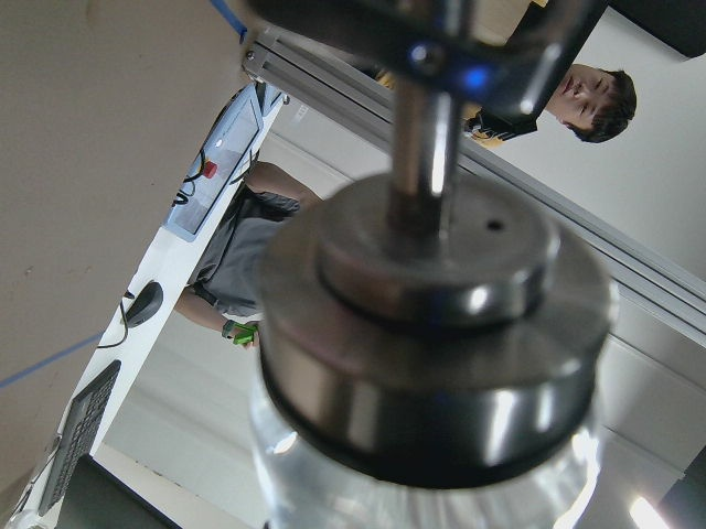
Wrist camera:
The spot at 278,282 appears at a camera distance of 184 mm.
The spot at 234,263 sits 1738 mm from the camera.
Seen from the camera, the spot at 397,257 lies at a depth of 169 mm.
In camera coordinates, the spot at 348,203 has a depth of 196 mm.
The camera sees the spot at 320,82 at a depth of 566 mm.
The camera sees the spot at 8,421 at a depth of 529 mm.
